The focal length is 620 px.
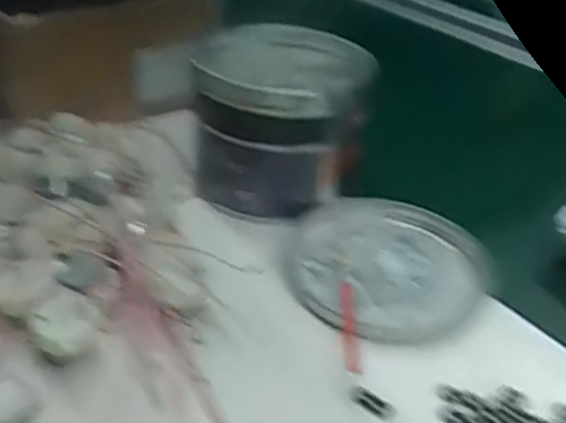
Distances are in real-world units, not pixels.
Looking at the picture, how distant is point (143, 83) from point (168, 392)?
0.326 m

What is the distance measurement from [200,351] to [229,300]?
3.2cm

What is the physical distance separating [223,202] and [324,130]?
0.293 ft

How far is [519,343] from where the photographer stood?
0.356 metres

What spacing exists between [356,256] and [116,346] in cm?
16.6

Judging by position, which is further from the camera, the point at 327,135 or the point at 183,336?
the point at 327,135

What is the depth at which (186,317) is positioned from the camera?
350 mm

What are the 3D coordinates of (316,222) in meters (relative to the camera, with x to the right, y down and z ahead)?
(0.024, 0.008, 0.436)

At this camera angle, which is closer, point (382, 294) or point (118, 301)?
point (118, 301)

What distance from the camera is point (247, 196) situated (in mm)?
438

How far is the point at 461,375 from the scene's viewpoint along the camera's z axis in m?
0.340

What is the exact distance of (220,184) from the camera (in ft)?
1.446

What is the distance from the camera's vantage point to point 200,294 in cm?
35.0

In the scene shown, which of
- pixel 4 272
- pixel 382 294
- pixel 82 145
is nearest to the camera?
pixel 4 272

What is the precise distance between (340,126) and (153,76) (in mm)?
216

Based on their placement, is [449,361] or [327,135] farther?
[327,135]

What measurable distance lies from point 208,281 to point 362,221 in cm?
13.3

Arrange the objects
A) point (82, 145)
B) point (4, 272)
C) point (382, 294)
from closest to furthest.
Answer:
point (4, 272) < point (382, 294) < point (82, 145)

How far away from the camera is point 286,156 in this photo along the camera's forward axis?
423 millimetres

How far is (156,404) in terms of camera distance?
30.5 centimetres

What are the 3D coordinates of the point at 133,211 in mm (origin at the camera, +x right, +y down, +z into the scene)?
(-94, 0, 392)

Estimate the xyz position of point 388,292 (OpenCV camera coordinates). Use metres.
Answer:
(0.066, 0.051, 0.392)

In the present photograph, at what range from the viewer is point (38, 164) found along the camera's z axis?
40.6 centimetres
